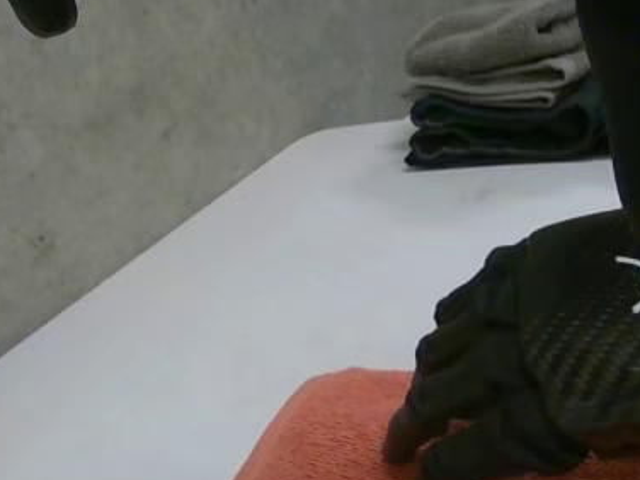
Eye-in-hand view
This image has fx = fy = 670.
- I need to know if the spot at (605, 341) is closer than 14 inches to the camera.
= Yes
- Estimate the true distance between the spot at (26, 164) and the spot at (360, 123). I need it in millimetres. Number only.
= 580
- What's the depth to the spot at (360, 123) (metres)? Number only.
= 1.106
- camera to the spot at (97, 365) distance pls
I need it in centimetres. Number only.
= 56.1
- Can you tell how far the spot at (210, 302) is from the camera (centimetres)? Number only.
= 59.3
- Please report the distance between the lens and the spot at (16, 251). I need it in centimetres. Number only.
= 66.8
